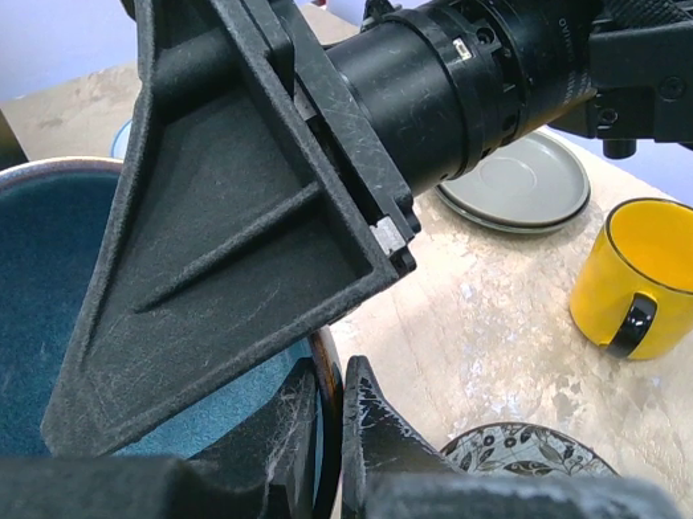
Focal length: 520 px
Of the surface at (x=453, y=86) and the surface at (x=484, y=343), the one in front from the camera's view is the surface at (x=453, y=86).
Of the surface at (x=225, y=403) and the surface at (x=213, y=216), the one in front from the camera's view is the surface at (x=213, y=216).
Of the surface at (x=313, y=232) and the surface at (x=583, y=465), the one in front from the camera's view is the surface at (x=313, y=232).
